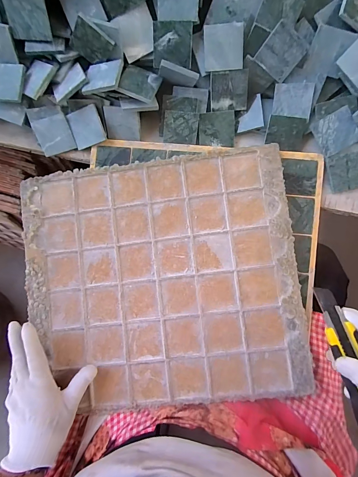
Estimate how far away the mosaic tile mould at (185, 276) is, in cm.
36.4
